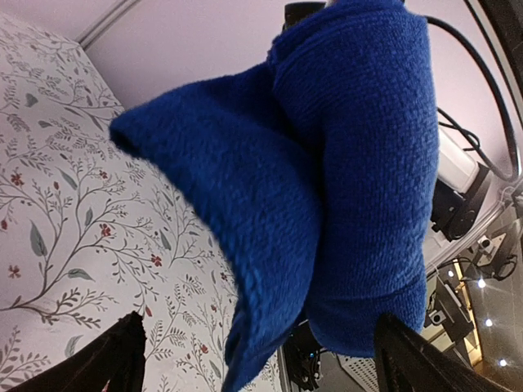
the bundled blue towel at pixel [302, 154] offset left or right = right: 1.2 cm
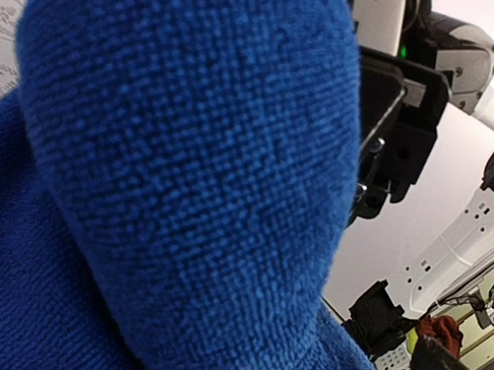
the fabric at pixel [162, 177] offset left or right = left: 1.4 cm
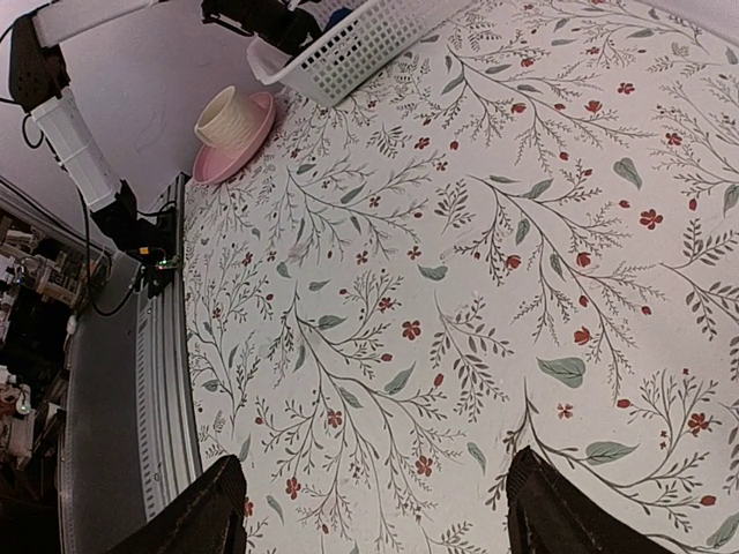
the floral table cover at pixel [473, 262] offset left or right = right: 7.9 cm
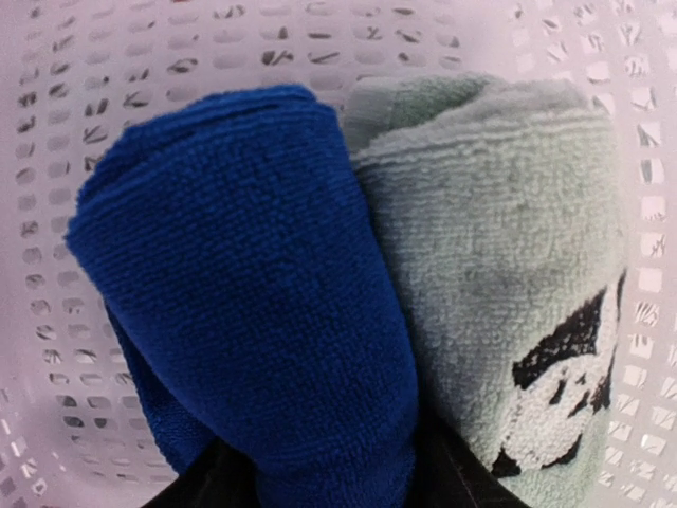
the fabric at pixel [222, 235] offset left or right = left: 1.7 cm
